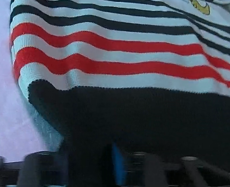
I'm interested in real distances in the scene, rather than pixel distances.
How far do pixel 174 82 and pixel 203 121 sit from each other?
0.046m

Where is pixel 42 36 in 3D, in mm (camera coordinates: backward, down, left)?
(-184, -50, 62)

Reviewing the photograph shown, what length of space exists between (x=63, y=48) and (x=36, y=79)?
49 millimetres

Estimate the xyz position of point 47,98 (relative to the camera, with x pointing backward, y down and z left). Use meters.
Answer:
(-0.149, 0.003, 0.046)

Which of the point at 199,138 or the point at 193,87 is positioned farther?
the point at 193,87

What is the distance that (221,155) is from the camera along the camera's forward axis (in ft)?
0.585

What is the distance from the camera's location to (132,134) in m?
0.160

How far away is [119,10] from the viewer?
25.8 centimetres

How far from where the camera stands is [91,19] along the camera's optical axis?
0.743ft

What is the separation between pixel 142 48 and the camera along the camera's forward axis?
8.93 inches

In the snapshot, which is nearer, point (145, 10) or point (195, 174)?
point (195, 174)

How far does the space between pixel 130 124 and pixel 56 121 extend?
55 mm

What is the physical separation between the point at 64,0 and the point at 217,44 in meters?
0.224

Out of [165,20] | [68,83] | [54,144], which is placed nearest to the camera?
[54,144]

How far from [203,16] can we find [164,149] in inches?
10.90

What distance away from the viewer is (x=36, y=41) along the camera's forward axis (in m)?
0.176

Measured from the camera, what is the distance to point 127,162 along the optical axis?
98 millimetres

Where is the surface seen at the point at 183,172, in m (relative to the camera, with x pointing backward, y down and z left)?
(-0.086, 0.032, -0.029)

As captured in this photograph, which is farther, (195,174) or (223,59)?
(223,59)

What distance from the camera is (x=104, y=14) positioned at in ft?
0.796

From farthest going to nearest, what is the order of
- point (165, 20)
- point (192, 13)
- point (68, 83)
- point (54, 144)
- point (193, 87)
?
point (192, 13), point (165, 20), point (193, 87), point (68, 83), point (54, 144)

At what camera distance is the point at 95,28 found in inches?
8.58

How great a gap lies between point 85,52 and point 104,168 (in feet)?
0.335
